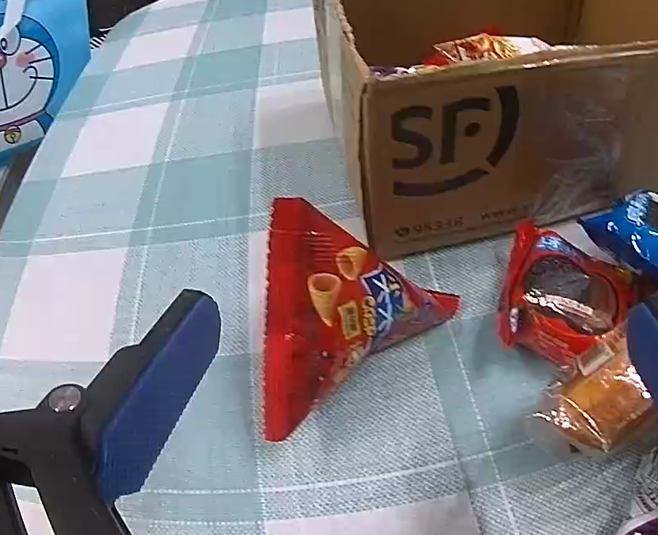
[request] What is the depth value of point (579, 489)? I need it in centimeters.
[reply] The depth is 15.9 cm.
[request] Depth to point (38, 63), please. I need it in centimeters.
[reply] It's about 45.0 cm away.
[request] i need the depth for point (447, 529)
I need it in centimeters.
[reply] 16.1 cm, roughly.
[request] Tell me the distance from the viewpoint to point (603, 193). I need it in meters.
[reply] It's 0.224 m away.
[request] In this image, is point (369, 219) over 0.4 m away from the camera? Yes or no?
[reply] no
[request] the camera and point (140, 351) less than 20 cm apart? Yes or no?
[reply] yes
